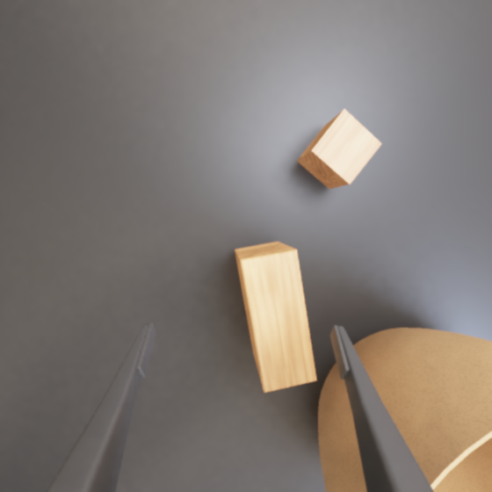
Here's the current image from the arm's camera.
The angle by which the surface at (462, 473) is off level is 70 deg.
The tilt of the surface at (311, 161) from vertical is 0 deg.
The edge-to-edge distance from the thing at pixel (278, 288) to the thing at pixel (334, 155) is 5.8 centimetres.
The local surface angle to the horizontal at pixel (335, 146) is 0 deg.
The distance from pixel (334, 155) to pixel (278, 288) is 9.5 centimetres.
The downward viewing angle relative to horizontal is 81 deg.
